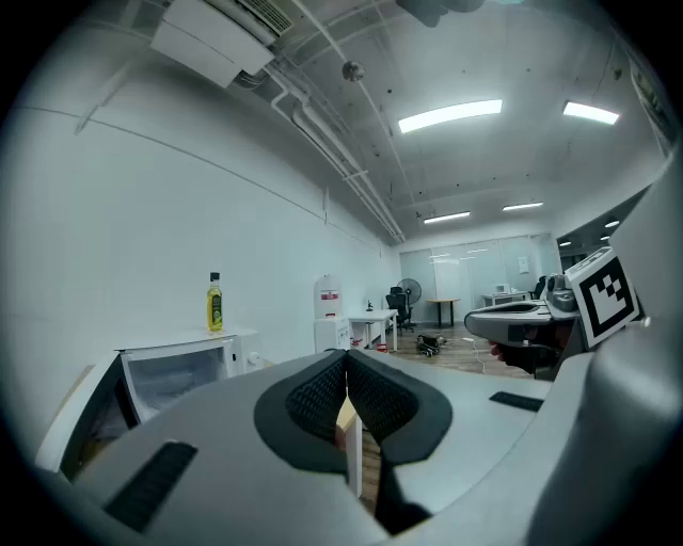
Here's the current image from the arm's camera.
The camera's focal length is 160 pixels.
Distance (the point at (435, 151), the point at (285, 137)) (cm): 281
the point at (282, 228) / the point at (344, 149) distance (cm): 119
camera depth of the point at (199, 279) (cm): 83
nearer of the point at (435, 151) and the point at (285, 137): point at (285, 137)
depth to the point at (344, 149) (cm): 164
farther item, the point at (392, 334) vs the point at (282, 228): point at (392, 334)
